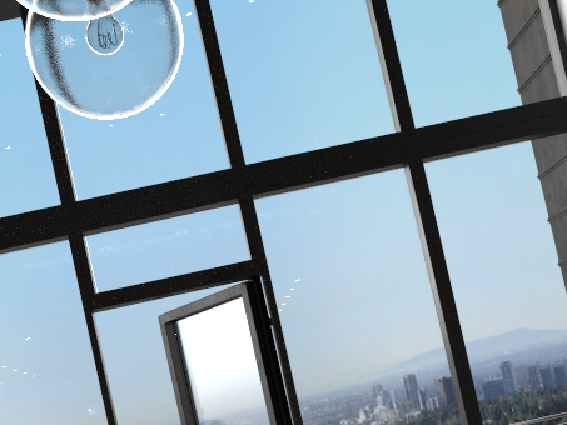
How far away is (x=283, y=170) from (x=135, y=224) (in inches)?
30.6

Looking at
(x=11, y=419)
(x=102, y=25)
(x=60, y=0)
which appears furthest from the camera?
(x=11, y=419)

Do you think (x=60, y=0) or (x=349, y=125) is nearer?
(x=60, y=0)

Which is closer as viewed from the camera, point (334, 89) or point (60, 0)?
point (60, 0)

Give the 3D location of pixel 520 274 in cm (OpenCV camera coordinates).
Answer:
(118, 32, 558)

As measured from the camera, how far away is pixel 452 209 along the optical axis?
562 cm

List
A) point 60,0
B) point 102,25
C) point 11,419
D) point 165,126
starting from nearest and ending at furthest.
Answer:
point 60,0, point 102,25, point 11,419, point 165,126

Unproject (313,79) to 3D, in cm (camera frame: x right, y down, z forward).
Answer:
(14, -66, 570)

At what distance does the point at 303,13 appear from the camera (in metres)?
5.77

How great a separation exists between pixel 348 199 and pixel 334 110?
1.49ft

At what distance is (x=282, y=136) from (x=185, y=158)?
50cm

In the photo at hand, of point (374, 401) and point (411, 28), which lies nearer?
point (374, 401)

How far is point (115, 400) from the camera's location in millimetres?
22442

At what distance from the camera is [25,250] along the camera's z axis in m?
5.44

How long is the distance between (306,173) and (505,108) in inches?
42.4

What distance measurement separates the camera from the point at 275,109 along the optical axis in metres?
5.66

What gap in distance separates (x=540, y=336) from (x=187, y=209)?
6.12 feet

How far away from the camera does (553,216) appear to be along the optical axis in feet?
18.5

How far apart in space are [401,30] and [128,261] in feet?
5.93

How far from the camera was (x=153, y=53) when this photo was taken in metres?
1.64

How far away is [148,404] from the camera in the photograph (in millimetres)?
22384

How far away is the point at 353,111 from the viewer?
18.7 feet

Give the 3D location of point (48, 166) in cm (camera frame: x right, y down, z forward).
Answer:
(-118, -23, 553)
